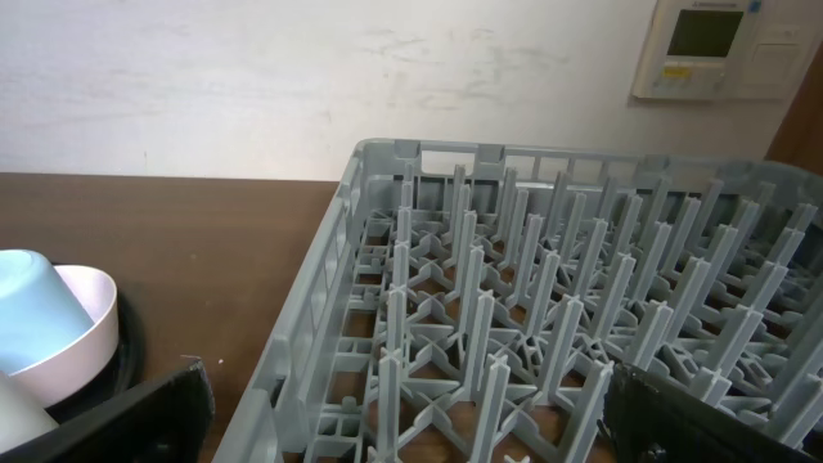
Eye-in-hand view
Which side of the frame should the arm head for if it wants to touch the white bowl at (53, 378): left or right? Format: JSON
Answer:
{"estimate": "left"}
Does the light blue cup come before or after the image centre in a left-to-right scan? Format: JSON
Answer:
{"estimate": "before"}
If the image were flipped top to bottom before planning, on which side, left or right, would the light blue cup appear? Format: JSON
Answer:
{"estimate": "left"}
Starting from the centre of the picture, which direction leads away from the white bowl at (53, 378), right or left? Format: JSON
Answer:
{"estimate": "right"}
